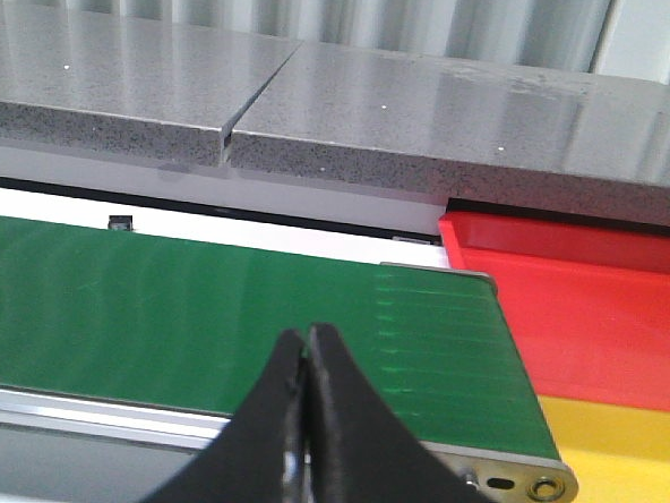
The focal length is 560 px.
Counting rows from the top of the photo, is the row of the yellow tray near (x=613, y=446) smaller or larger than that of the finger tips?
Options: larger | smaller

larger

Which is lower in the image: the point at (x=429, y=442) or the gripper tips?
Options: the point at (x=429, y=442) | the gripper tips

the point at (x=429, y=442)

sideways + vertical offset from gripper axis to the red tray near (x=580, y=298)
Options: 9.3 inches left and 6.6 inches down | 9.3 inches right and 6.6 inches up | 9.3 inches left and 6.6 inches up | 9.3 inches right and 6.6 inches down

9.3 inches right and 6.6 inches down

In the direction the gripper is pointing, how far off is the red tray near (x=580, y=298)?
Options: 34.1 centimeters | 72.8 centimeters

34.1 centimeters

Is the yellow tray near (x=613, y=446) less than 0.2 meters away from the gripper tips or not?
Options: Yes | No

No

